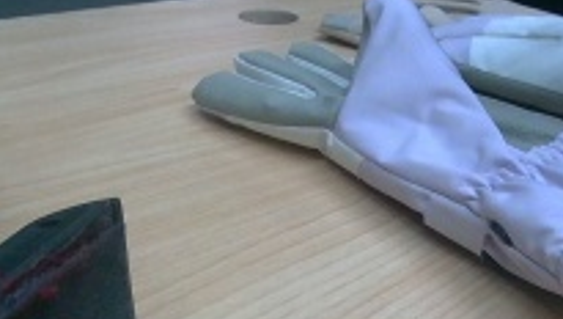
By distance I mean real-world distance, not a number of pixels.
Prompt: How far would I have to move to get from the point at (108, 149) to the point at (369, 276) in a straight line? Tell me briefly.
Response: roughly 0.148 m

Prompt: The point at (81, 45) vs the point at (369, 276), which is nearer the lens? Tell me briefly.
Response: Closer: the point at (369, 276)

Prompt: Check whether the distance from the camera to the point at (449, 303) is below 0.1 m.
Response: no

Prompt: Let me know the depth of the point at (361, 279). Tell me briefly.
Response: Approximately 0.207 m.

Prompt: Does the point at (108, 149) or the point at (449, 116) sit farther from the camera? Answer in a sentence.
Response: The point at (108, 149), it's more distant.

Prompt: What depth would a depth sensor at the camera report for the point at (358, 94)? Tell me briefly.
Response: 0.265 m, roughly.

